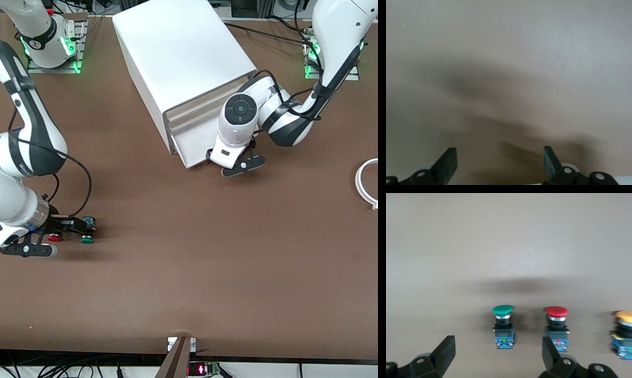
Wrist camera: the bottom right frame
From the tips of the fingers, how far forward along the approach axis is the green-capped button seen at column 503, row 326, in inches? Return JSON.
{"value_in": 4.5}
